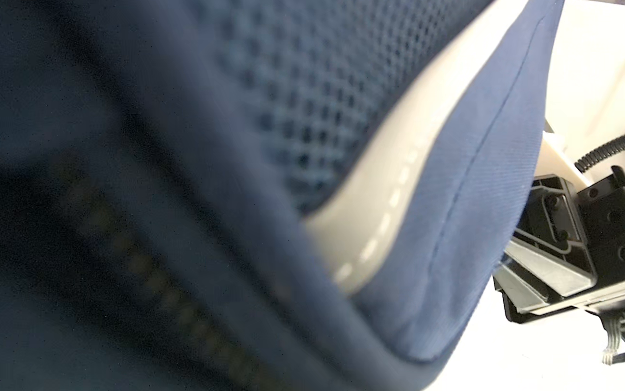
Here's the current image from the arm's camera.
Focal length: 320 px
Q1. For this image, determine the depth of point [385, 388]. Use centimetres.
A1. 7.0

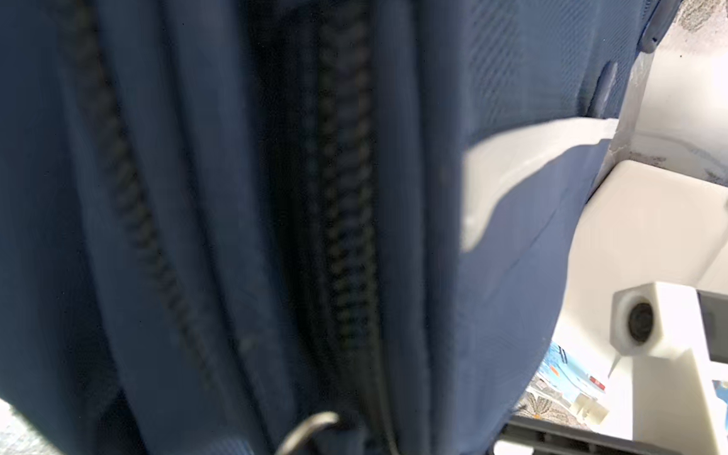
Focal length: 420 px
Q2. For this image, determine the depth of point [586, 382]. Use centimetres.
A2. 41.4

